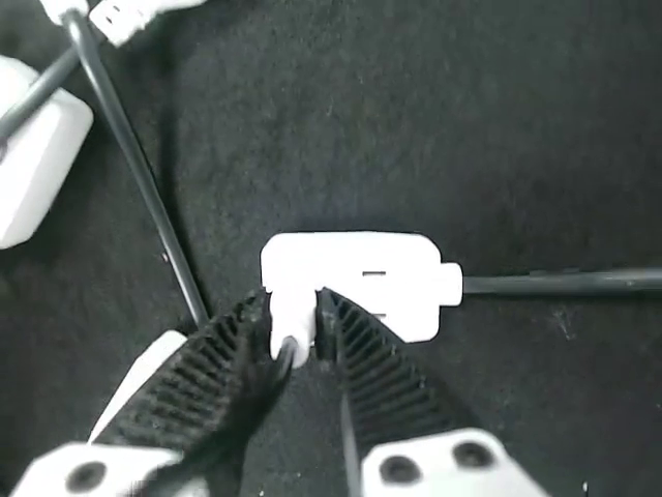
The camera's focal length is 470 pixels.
depth reading for the white block at (363, 281)	5.1in.
sensor-to-spot at (535, 45) distance	5.0in.
viewer distance to the spot at (58, 349)	5.9in.
distance from camera to the spot at (473, 372)	5.7in.
